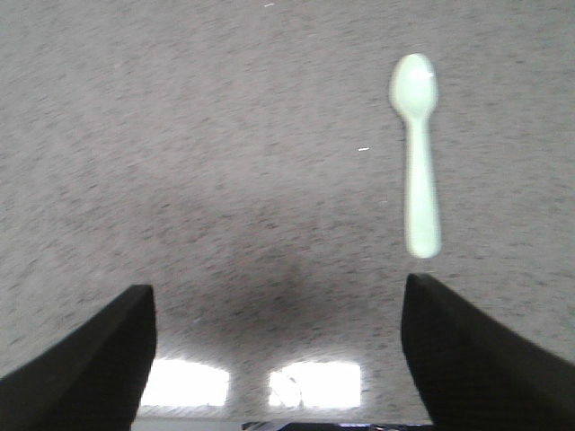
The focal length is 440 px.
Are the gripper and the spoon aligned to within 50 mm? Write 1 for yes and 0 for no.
0
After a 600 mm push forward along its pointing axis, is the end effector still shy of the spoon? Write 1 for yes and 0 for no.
0
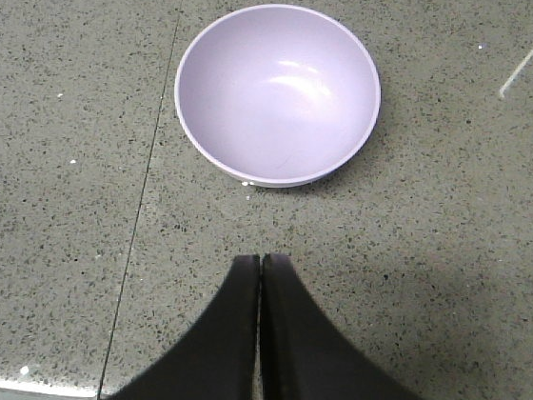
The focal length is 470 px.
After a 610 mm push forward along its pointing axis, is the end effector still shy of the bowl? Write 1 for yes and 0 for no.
0
